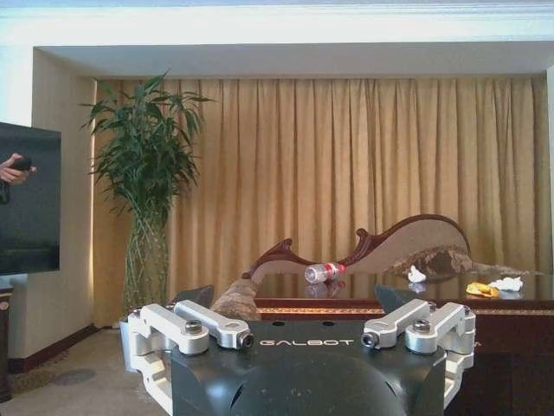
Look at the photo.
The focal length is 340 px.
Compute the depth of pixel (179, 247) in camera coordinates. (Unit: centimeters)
About 310.7 cm
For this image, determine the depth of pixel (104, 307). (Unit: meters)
About 3.088 m
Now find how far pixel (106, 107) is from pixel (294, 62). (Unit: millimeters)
About 1463 mm
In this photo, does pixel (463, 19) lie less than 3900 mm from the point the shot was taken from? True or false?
True
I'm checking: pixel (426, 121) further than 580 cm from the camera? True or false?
False
